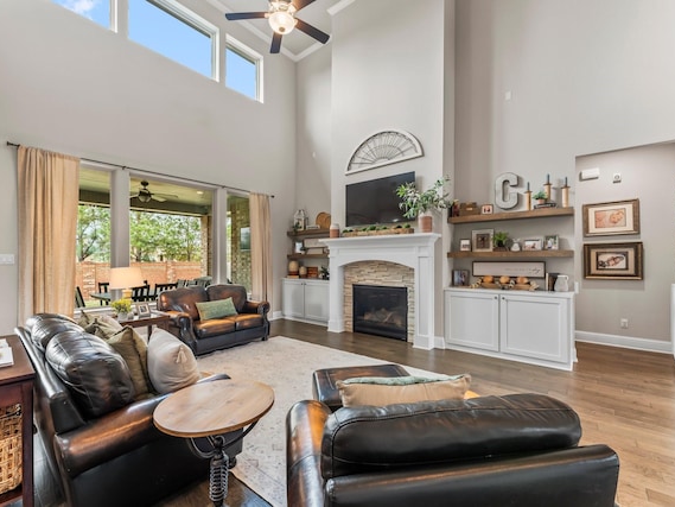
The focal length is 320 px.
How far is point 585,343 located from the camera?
15.9 ft

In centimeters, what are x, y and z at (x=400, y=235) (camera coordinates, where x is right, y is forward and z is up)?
(92, 478, 26)

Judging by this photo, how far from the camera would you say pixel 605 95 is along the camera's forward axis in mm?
3930

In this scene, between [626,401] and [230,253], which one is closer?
[626,401]

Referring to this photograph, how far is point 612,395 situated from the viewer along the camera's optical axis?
3.06 m

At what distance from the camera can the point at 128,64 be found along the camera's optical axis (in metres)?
4.63

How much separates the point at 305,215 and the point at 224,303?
9.56 ft

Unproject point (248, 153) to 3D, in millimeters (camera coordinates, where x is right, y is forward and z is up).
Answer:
(-1725, 6244, 1930)

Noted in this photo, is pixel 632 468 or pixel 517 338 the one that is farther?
pixel 517 338

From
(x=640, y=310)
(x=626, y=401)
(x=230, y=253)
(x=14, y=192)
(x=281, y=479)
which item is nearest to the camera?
(x=281, y=479)

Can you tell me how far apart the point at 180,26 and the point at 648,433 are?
7660mm

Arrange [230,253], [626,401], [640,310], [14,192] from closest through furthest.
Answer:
[626,401]
[14,192]
[640,310]
[230,253]

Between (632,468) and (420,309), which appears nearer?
(632,468)

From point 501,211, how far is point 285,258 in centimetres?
421

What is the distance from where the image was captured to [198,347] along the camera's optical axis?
410cm

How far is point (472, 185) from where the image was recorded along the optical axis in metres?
4.87

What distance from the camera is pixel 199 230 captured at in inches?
252

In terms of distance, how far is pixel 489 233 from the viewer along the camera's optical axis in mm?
4691

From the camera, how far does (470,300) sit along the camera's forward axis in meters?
4.50

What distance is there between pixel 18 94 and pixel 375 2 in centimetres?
520

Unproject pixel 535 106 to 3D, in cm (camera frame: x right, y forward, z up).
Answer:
(264, 440, 196)

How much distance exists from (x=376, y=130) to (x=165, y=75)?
11.3ft

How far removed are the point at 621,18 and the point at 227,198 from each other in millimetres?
6036
